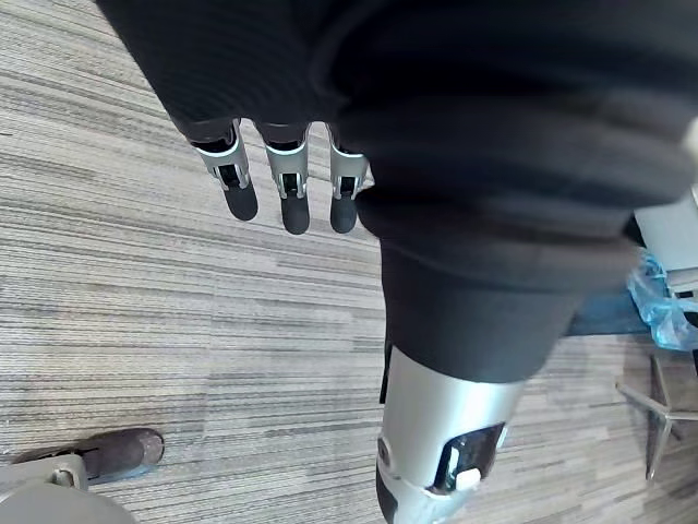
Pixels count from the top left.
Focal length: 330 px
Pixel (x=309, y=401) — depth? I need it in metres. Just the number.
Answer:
0.627
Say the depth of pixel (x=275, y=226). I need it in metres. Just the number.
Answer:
0.654
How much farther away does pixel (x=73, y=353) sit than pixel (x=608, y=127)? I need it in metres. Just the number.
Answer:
0.435
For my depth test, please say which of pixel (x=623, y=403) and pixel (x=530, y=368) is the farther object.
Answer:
pixel (x=623, y=403)
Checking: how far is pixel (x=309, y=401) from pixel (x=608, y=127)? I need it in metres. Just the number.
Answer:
0.648
